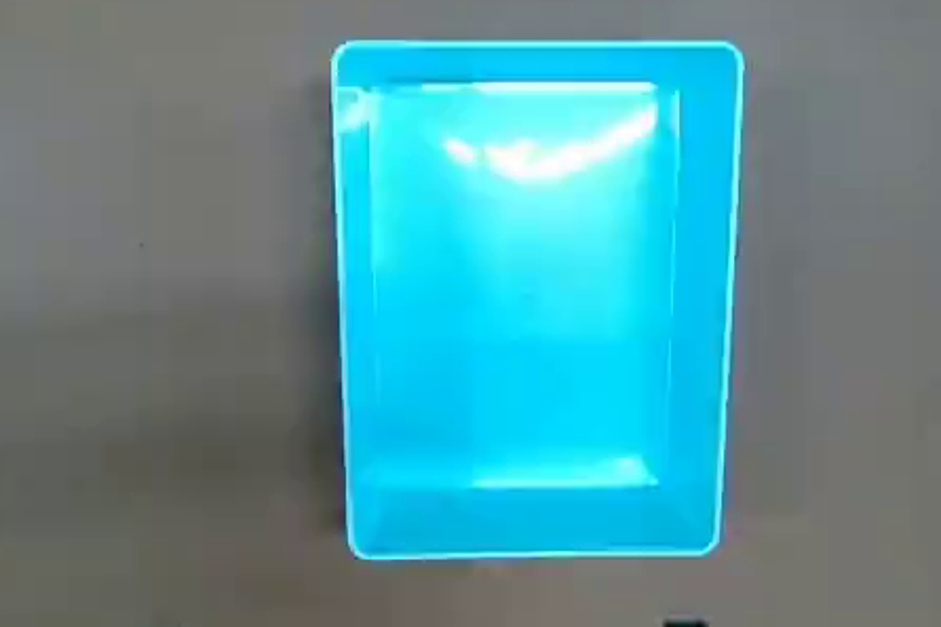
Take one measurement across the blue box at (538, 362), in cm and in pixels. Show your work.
Physical size: about 32.6 cm
Endpoints: (538, 43), (538, 556)
Size in the image = 556 - 43 = 513 px
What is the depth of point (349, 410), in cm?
51.5
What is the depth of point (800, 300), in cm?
59.9
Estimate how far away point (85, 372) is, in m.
0.598
